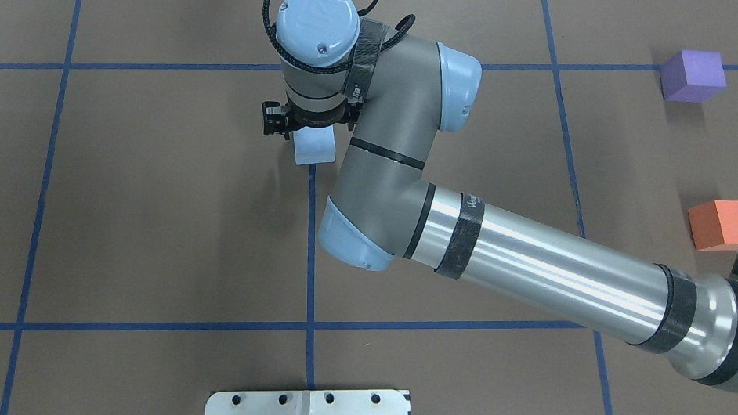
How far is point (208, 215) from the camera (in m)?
0.81
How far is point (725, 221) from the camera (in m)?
0.76
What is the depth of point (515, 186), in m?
0.83
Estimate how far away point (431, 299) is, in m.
0.77
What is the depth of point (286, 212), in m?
0.82
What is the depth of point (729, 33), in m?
0.93
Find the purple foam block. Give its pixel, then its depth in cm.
(692, 77), 83.3 cm
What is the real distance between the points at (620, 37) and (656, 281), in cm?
58.0
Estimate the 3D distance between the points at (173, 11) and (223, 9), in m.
0.09
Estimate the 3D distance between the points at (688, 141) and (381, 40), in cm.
64.0
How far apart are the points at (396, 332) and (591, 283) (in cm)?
34.8
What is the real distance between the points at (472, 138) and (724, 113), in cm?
41.3
